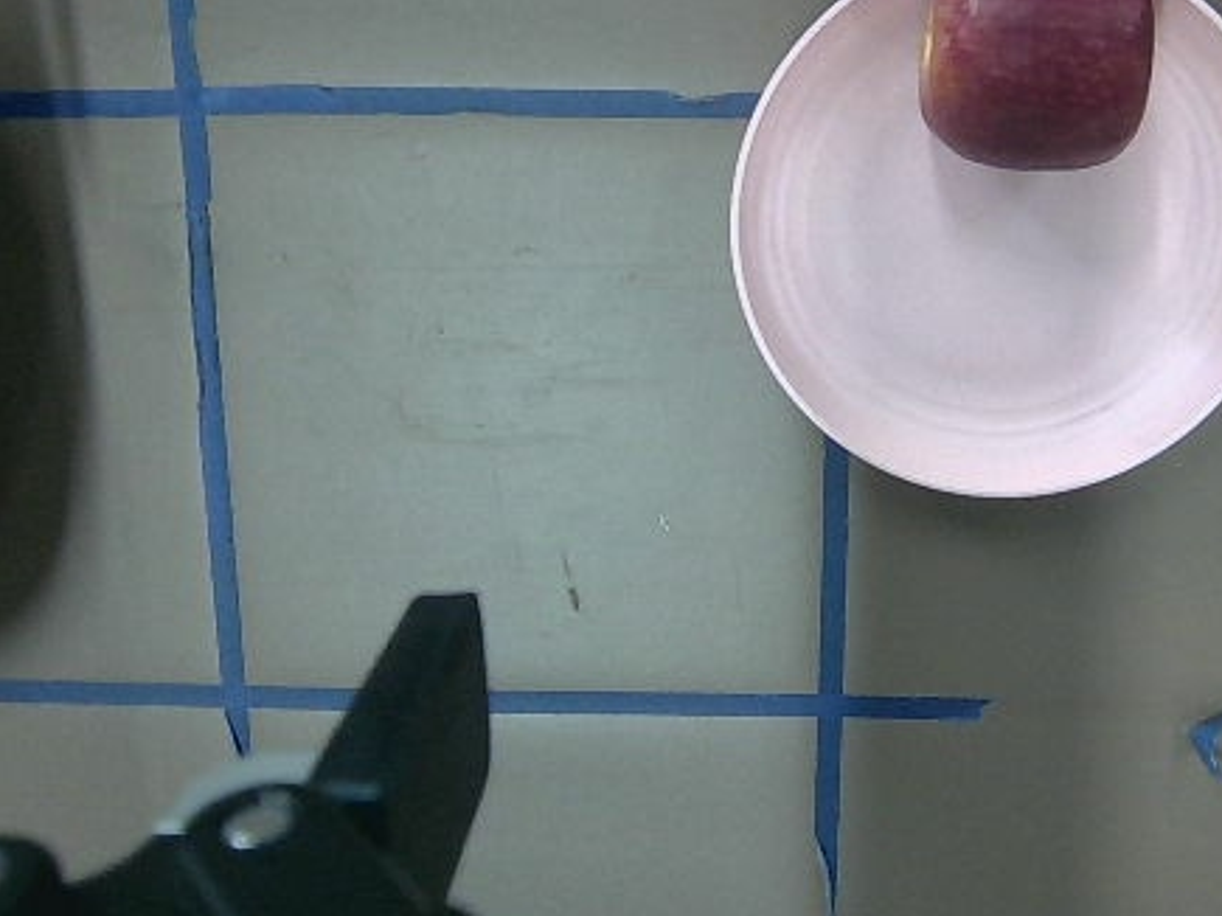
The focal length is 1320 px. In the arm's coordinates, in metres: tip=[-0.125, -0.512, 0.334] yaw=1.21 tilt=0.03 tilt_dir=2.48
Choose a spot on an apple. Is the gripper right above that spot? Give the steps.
Apple: pixel (1035, 51)
Where the gripper would land: (826, 257)
Offset right in the picture: about 0.061 m
Offset up in the picture: about 0.071 m
Picture right, in the arm's axes = (cos(yaw), sin(yaw)) = (cos(1.21), sin(1.21)) = (0.353, 0.936)
Picture up, in the arm's axes = (-sin(yaw), cos(yaw)) = (-0.936, 0.353)
Move = offset right * picture right + offset up * picture up = 0.061 * (0.353, 0.936) + 0.071 * (-0.936, 0.353) = (-0.045, 0.082) m
New position = tip + move = (-0.125, -0.512) + (-0.045, 0.082) = (-0.170, -0.430) m
Length of the move = sqrt((-0.045)^2 + 0.082^2) = 0.094 m
Lined up (within 0.02 m)? 0.094 >= 0.02, so no
